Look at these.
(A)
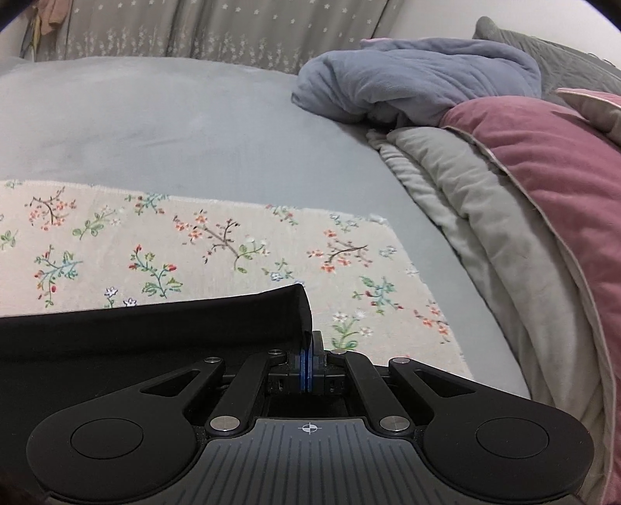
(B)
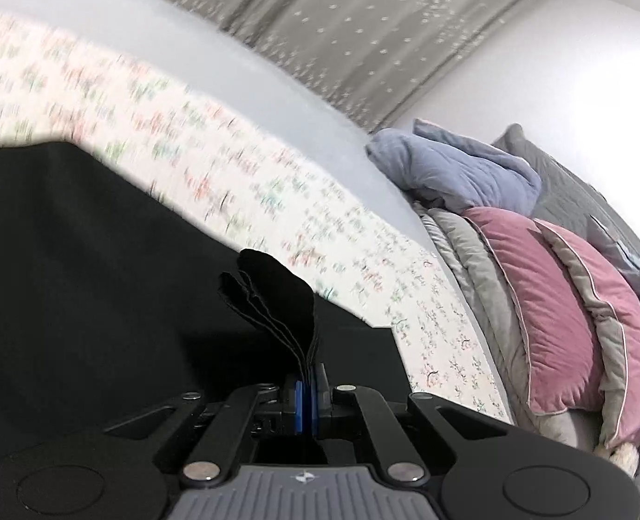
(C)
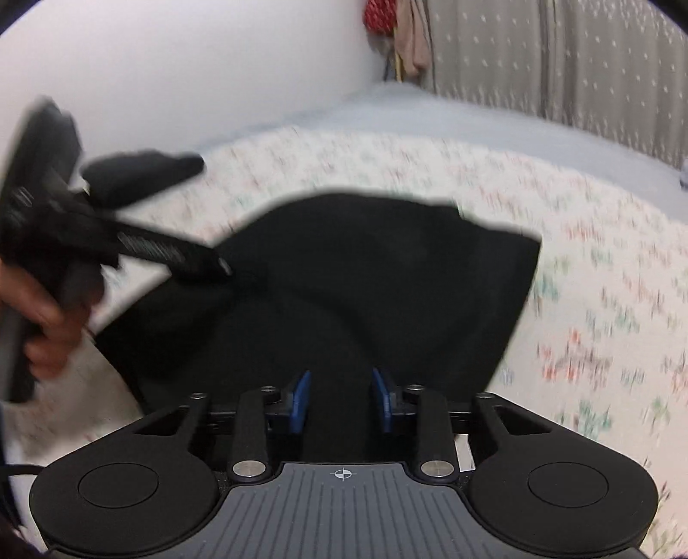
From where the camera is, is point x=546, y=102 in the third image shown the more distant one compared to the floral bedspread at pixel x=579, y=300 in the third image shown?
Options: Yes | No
Yes
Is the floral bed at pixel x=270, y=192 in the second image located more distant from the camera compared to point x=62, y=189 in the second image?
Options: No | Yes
Yes
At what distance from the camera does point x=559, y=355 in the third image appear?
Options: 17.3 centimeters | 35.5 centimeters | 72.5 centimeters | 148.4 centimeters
17.3 centimeters
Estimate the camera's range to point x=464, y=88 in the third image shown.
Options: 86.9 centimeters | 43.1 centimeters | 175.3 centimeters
175.3 centimeters
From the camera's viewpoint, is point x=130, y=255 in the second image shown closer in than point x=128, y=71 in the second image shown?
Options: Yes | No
Yes
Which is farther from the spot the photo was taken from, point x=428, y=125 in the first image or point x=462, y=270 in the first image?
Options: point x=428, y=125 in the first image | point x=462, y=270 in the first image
point x=428, y=125 in the first image
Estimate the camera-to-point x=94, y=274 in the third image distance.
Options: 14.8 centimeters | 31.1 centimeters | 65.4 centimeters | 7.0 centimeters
14.8 centimeters
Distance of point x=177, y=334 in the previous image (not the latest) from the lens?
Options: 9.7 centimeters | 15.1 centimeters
15.1 centimeters
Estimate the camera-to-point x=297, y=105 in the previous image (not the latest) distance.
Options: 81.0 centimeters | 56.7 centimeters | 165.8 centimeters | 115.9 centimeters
81.0 centimeters
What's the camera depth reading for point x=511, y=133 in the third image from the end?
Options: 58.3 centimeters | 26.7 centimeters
26.7 centimeters
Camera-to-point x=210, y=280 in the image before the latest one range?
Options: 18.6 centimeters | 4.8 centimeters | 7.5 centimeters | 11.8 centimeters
18.6 centimeters
